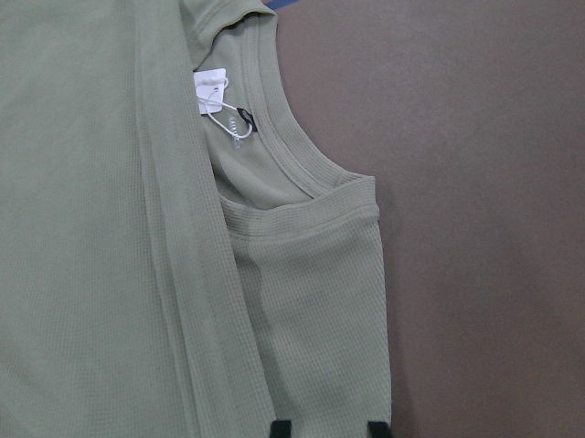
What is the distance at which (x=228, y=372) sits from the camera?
22.0cm

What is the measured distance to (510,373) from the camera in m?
0.196

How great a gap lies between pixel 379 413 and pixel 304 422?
3.6 centimetres

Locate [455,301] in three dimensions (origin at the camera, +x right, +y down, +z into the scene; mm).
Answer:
(82, 43, 214)

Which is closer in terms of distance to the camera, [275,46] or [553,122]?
[553,122]

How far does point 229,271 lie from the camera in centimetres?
24.1

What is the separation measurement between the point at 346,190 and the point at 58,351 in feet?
0.635

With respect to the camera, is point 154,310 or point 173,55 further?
point 173,55

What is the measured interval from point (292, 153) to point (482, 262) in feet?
0.417

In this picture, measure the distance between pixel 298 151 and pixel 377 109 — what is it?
5.7cm

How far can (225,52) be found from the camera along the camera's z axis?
1.029ft

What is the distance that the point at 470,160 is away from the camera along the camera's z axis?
0.241 metres

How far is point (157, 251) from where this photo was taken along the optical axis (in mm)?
260

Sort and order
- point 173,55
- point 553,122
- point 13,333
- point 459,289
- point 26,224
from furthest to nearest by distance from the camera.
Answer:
1. point 173,55
2. point 26,224
3. point 13,333
4. point 553,122
5. point 459,289

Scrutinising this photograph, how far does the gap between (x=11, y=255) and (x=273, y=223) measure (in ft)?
0.609

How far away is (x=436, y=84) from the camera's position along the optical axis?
0.265 metres

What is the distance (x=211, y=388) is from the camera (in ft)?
0.718

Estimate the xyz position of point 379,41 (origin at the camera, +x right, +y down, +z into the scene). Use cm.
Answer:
(5.9, -12.0, 28.7)

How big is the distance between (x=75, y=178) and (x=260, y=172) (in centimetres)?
13.9

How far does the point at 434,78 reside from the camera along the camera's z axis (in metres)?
0.267

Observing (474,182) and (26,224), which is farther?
(26,224)

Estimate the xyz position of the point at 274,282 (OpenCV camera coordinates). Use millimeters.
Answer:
(-11, 36, 235)

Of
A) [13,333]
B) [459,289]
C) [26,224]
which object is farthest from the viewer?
[26,224]
